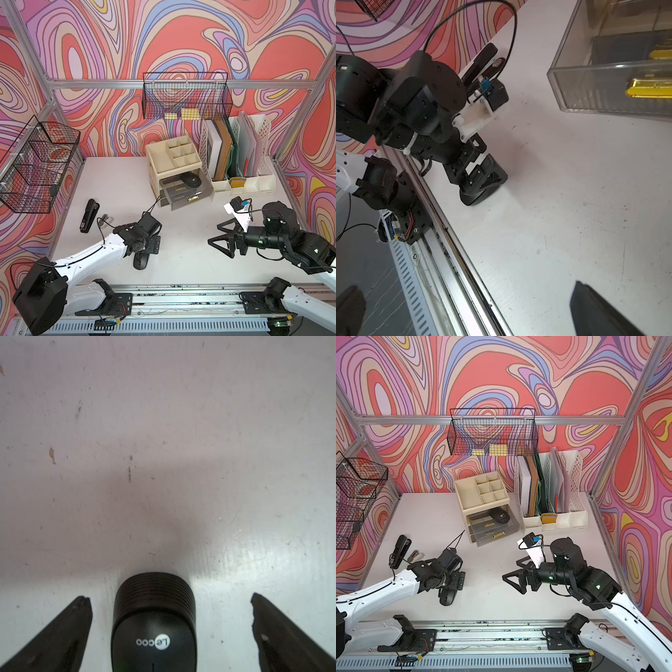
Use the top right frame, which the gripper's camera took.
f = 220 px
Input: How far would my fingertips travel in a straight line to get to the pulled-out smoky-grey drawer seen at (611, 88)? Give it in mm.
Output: The gap is 211 millimetres.
